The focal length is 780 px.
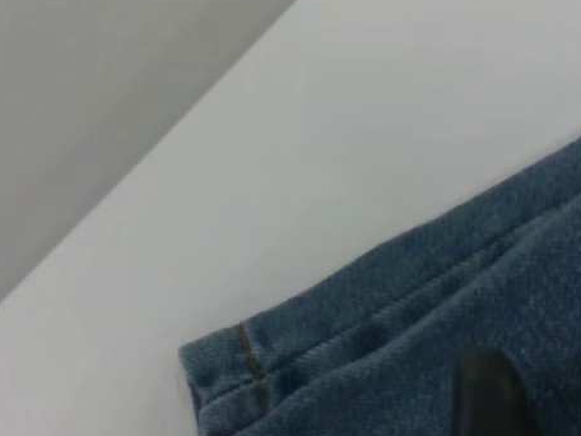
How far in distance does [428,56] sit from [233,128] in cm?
5.6

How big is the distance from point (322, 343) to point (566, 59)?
0.092 meters

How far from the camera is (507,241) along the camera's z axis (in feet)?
0.559

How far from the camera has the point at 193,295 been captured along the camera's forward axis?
206 millimetres

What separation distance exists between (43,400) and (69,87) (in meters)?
0.096

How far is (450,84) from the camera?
0.199 m

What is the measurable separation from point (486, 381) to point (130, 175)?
0.458 feet

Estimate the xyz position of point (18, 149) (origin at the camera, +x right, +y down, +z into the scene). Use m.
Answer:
(-0.083, -0.021, 0.245)

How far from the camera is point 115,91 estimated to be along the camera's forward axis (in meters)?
0.240

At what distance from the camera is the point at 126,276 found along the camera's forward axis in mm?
215

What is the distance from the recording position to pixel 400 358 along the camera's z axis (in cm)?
15.8

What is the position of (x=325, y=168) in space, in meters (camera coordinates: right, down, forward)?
(0.009, -0.013, 0.203)

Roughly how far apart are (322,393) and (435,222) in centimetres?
5.0

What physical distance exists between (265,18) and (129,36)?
0.044 metres

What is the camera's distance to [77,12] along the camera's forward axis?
0.245 meters

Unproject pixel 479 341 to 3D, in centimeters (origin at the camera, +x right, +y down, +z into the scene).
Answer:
(3.8, 2.4, 15.3)

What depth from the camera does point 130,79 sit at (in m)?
0.240

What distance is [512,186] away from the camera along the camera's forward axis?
178 millimetres
